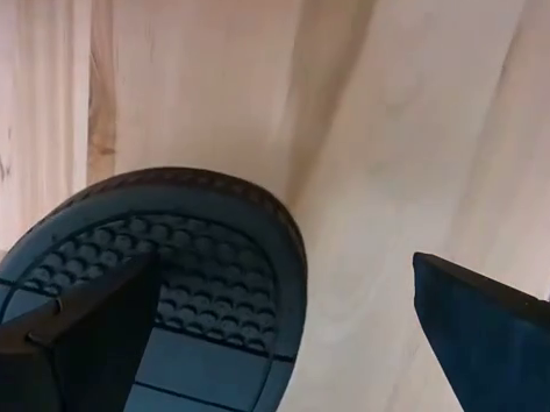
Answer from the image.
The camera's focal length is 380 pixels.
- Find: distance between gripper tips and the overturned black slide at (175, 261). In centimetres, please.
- 3.4cm
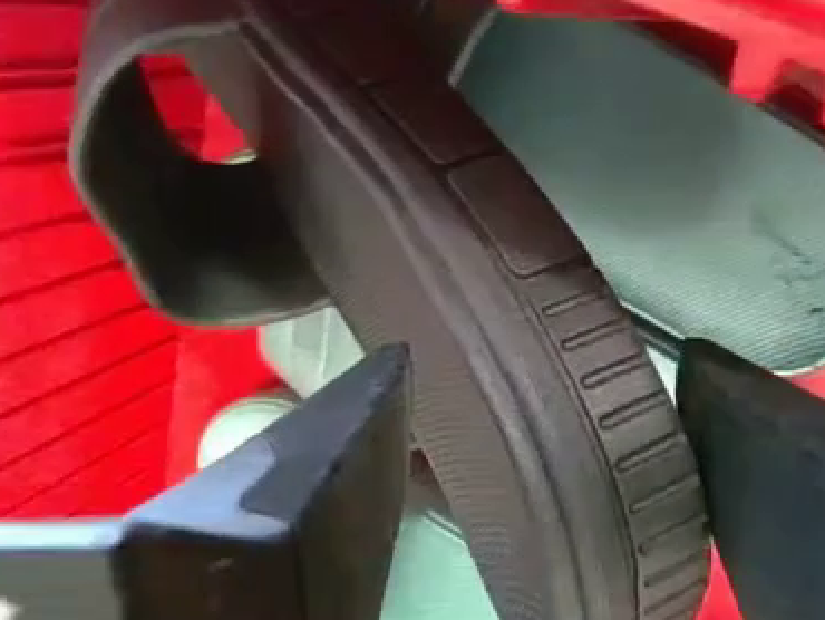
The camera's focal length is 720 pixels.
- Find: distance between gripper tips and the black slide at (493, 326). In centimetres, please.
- 2.1cm
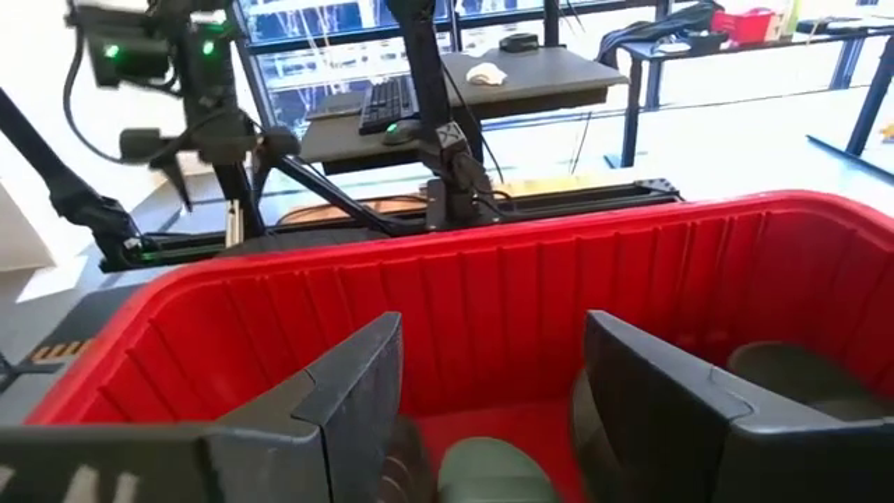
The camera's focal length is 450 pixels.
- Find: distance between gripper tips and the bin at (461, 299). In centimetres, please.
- 27.9cm
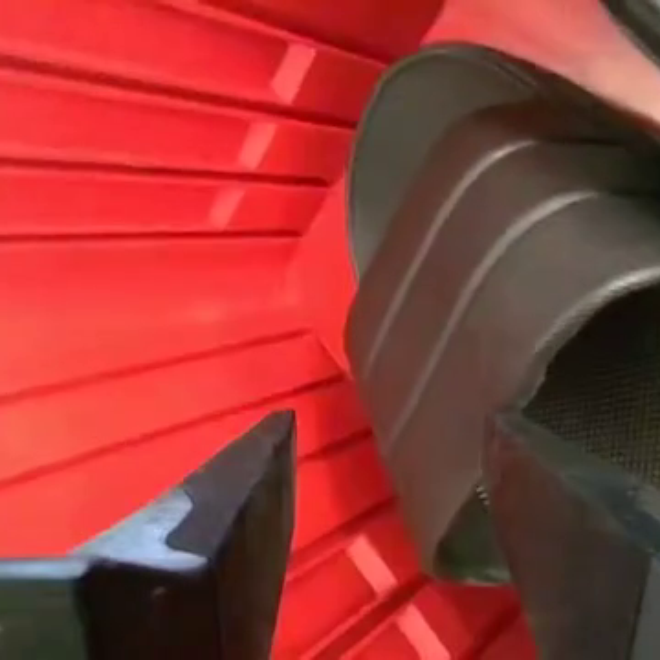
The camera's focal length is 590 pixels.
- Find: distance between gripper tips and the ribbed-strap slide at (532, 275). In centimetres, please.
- 3.9cm
